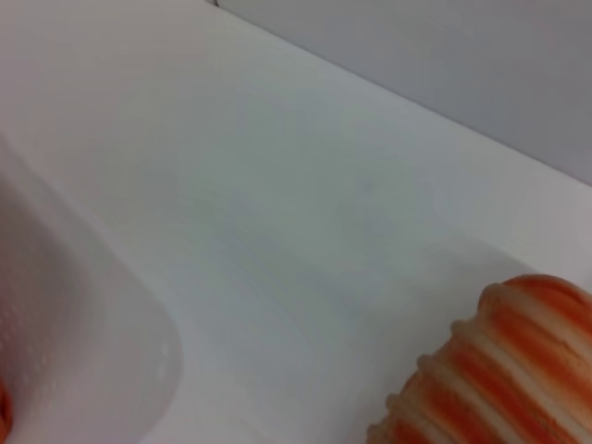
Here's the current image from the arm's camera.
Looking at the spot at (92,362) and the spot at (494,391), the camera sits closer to the spot at (494,391).
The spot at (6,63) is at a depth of 340 millimeters.
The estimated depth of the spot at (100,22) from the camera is 346 millimeters.
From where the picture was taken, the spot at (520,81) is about 240 millimeters away.
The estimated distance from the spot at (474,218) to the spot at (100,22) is 251 millimeters.
